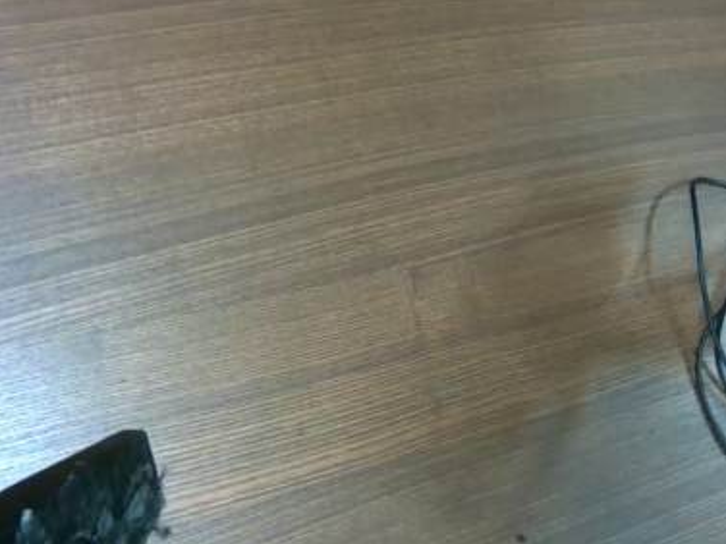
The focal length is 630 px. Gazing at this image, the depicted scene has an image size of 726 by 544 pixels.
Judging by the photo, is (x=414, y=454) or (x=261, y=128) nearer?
(x=414, y=454)

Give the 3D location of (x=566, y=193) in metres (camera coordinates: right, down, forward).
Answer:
(0.132, -0.051, 0.390)

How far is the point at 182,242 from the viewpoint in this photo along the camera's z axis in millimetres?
354

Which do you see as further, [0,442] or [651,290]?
[651,290]

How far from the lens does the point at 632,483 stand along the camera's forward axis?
0.36 metres

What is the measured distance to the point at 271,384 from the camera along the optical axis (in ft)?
1.13

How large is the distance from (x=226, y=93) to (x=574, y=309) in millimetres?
244

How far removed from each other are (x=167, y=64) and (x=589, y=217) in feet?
0.89

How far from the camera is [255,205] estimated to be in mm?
363

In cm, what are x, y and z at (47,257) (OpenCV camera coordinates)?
(-15.7, -0.8, 34.4)

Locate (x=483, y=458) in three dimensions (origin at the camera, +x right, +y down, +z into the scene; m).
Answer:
(0.069, 0.105, 0.352)

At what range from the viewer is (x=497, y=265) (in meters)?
0.38

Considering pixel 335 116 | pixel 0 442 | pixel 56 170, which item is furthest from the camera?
pixel 335 116

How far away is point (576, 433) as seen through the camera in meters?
0.36

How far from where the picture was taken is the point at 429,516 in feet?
1.12

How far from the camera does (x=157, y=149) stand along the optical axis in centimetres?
36.1

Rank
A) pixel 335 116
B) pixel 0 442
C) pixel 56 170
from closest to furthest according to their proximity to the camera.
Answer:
pixel 0 442
pixel 56 170
pixel 335 116

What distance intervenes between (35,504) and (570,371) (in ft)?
1.10

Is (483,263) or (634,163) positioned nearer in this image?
(483,263)

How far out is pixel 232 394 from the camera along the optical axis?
342 millimetres

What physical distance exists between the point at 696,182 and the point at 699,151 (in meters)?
0.03

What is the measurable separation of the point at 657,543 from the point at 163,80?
394 millimetres

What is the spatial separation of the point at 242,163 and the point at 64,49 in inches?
4.42
